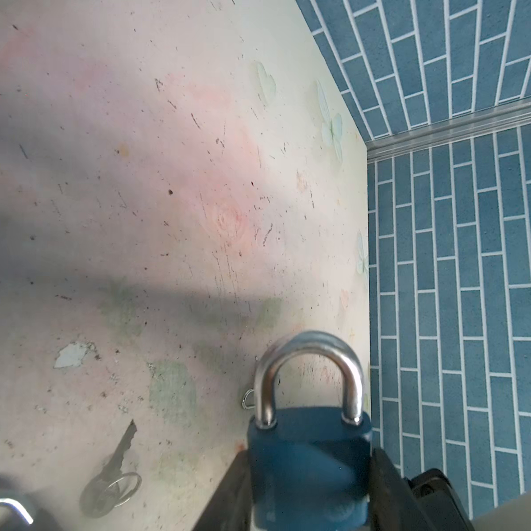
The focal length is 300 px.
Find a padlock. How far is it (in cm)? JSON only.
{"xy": [309, 445], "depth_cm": 8.3}
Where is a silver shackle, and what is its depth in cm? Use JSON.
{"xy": [273, 356], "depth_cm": 8.4}
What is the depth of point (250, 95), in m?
0.280
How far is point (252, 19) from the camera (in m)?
0.289
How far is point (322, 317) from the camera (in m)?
0.405
